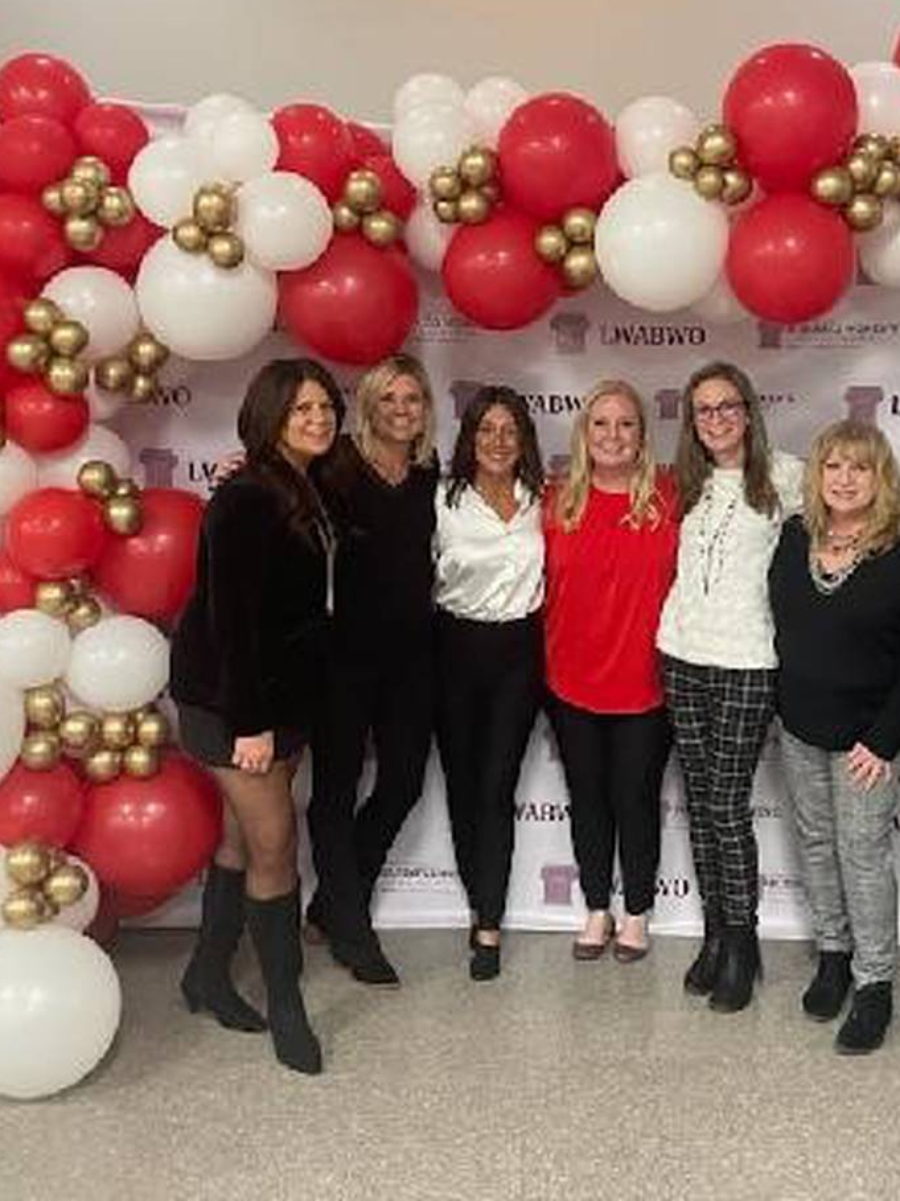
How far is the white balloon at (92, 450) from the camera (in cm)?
284.0
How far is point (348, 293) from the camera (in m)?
2.805
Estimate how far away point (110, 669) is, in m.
2.750
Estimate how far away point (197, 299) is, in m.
2.705
